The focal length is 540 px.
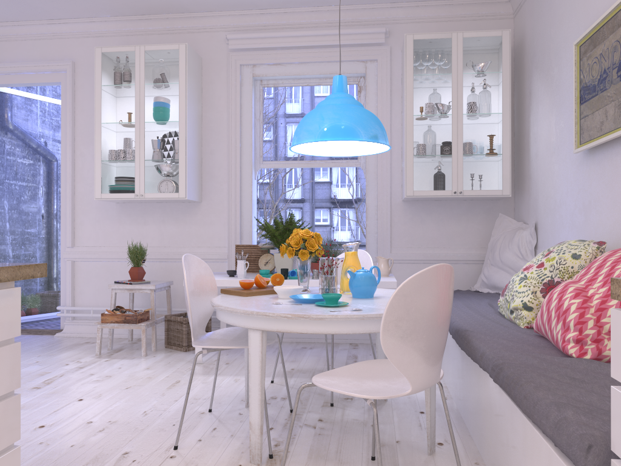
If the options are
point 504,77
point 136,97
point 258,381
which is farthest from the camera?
point 136,97

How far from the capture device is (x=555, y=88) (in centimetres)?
354

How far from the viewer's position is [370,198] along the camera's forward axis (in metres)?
4.75

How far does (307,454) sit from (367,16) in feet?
12.4

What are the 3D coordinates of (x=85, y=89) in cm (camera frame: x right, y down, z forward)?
(-210, -134, 502)

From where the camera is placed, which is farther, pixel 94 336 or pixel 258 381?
pixel 94 336

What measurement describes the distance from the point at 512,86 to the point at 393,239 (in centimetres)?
165

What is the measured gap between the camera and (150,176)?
4533mm

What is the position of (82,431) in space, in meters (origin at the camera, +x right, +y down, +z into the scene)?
(-1.08, 0.94, 2.56)

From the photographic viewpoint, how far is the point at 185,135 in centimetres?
450

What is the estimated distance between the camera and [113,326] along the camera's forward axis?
4.17 metres

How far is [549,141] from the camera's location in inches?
145

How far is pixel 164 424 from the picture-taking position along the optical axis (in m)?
2.65

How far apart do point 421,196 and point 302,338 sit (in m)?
1.60

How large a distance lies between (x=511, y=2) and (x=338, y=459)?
400 centimetres

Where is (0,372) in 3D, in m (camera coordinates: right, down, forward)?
(-0.88, 0.40, 1.53)

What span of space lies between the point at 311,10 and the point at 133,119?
1.81 meters

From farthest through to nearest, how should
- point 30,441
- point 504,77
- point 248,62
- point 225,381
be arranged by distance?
point 248,62 → point 504,77 → point 225,381 → point 30,441

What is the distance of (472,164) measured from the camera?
4.23 meters

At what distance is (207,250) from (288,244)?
2140 millimetres

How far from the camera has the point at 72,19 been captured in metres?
4.96

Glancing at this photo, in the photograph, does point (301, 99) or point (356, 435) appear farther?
point (301, 99)
